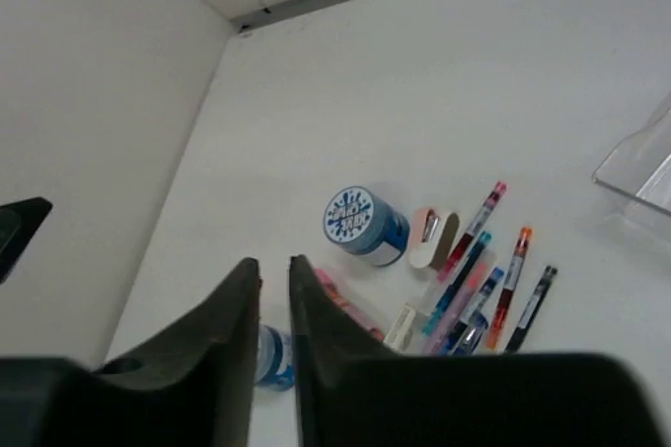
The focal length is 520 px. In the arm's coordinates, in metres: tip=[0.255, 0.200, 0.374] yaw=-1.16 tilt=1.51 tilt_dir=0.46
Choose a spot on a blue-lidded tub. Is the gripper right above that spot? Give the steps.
Blue-lidded tub: at (361, 223)
Going straight down, the gripper lands at: (593, 439)
Offset right in the image ≈ -0.126 m
Offset up in the image ≈ 0.197 m
Image right, in the arm's axes = (cos(yaw), sin(yaw)) = (cos(-1.16), sin(-1.16)) = (0.399, -0.917)
Image up, in the arm's axes = (-sin(yaw), cos(yaw)) = (0.917, 0.399)
Move = offset right × image right + offset up × image up = -0.126 × (0.399, -0.917) + 0.197 × (0.917, 0.399) = (0.130, 0.194) m
Goal = tip + move = (0.255, 0.200) + (0.130, 0.194) = (0.385, 0.394) m
Distance to move = √(0.130² + 0.194²) = 0.234 m
Lined up (within 0.02 m)? 0.234 ≥ 0.02, so no
